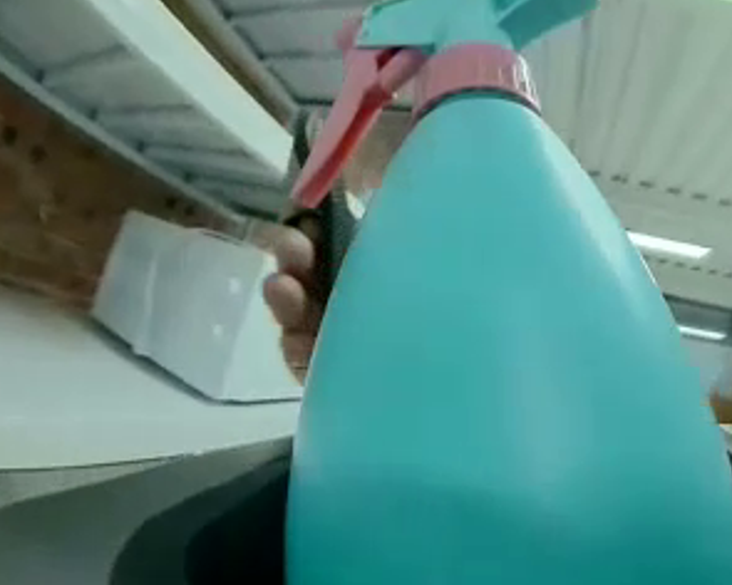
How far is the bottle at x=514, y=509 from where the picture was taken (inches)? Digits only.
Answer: 2.1
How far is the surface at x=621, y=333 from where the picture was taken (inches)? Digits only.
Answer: 2.3
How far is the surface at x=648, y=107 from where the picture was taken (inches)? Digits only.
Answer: 64.7
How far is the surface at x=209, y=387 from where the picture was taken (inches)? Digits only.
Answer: 25.2
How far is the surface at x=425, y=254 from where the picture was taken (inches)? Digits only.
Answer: 3.1
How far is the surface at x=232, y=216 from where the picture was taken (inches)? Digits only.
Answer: 52.7
